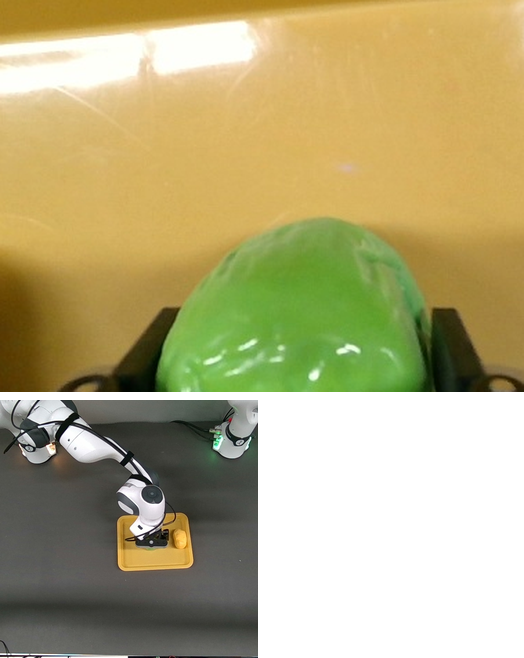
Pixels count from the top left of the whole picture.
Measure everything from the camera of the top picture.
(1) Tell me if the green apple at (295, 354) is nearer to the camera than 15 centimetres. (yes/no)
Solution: yes
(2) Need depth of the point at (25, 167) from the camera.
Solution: 20.2 centimetres
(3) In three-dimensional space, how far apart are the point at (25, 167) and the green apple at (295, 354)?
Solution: 13.4 centimetres
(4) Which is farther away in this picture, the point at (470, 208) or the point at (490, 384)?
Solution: the point at (470, 208)
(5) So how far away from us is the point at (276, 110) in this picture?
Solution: 18.4 centimetres
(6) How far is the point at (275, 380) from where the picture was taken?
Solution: 11.3 centimetres
